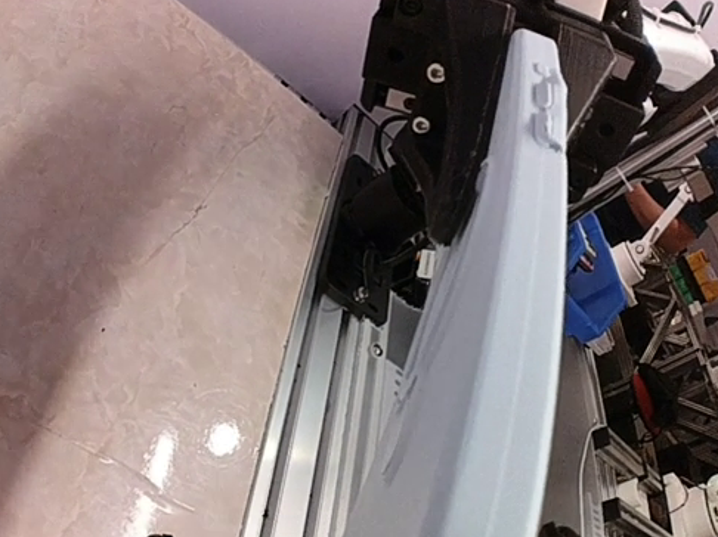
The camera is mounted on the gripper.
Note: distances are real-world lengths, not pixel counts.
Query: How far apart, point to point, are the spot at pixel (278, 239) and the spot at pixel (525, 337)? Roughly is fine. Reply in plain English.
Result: Roughly 35 centimetres in a straight line.
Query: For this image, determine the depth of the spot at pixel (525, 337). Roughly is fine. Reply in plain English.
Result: About 6 centimetres.
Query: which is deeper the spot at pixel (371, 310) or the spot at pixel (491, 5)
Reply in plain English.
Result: The spot at pixel (371, 310), by depth.
